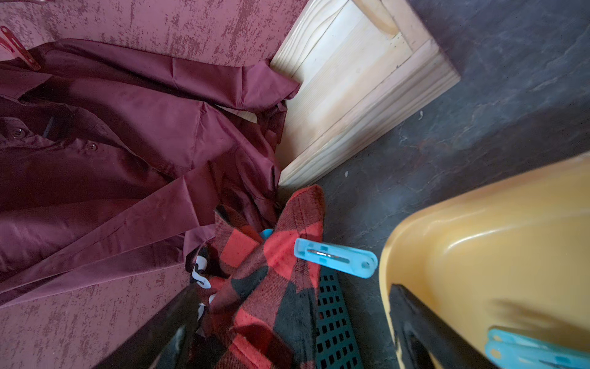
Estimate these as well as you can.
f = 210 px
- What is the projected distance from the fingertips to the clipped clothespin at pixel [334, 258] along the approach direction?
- Roughly 1.5in.
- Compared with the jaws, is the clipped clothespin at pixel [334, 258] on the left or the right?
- Looks like right.
